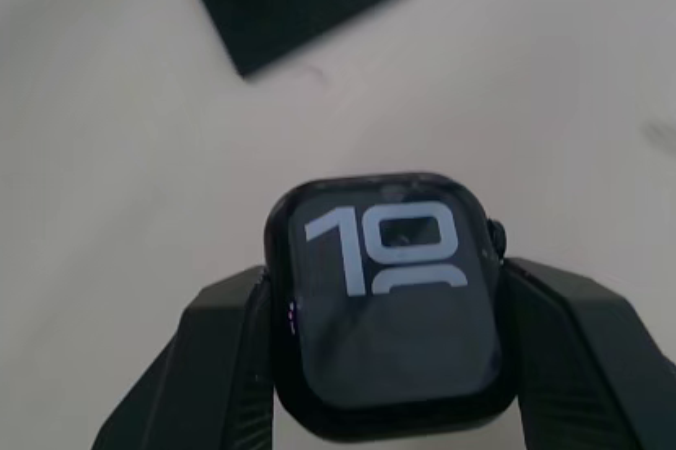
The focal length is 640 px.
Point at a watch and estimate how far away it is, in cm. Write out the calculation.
Position in the image: (393, 336)
Opposite edges: (272, 316), (508, 295)
Apparent span = √((508 - 272)² + (316 - 295)²) = 237 px
True span ≈ 3.4 cm
Distance from the camera = focal length · true span / apparent span = 640 · 3.4 / 237 = 9.2 cm
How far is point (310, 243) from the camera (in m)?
0.095
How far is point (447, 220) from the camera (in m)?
0.097
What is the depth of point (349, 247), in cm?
9.5
